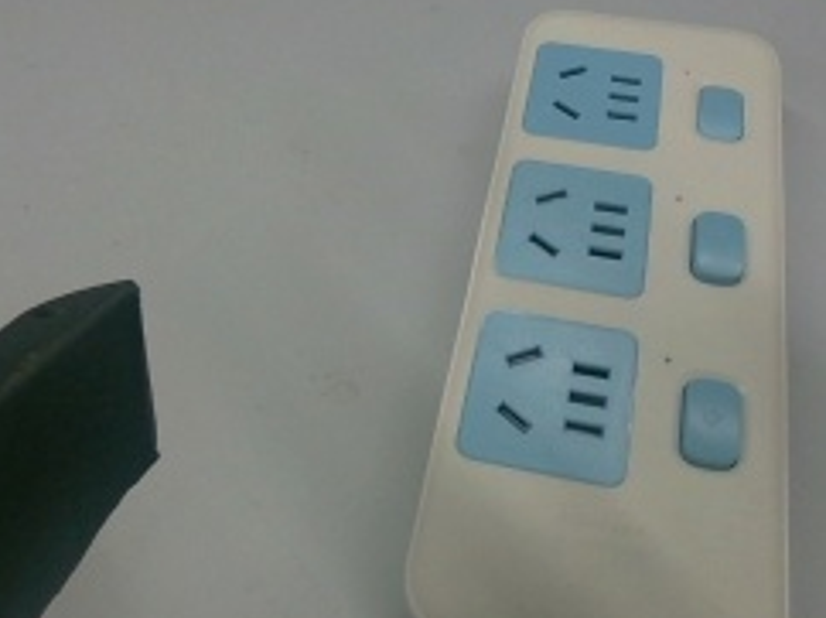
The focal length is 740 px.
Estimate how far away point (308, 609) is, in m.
0.161
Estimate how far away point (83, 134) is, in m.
0.236
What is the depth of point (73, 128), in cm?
23.8
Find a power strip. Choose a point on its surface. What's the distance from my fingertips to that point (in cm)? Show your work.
Where the fingertips would meet: at (501, 302), depth: about 11.2 cm
Power strip: at (595, 551), depth: about 13.8 cm
Forward = object depth - fingertip depth = 13.8 - 11.2 = 2.6 cm
Right of the fingertips: about 2.0 cm
Down from the fingertips: about 4.8 cm
Distance = sqrt(forward^2 + right^2 + down^2) = sqrt(2.6^2 + 2.0^2 + 4.8^2) = 5.8 cm
